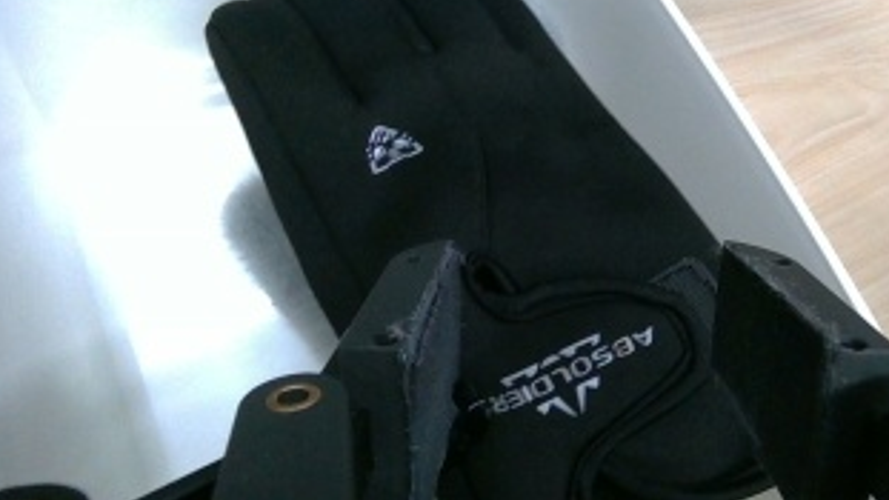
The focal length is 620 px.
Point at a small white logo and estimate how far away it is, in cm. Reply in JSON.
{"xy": [393, 144], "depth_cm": 16.7}
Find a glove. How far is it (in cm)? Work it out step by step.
Pixel: (430, 130)
Edge pixels: (270, 188), (566, 66)
Size in pixels = sqrt((566 - 270)**2 + (188 - 66)**2) = 320 px
Actual size ~ 9.3 cm
Depth = focal length * actual size / size in pixels = 620 * 9.3 / 320 = 18.0 cm
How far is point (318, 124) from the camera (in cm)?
16.7
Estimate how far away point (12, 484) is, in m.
0.123
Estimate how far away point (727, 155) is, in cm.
19.9
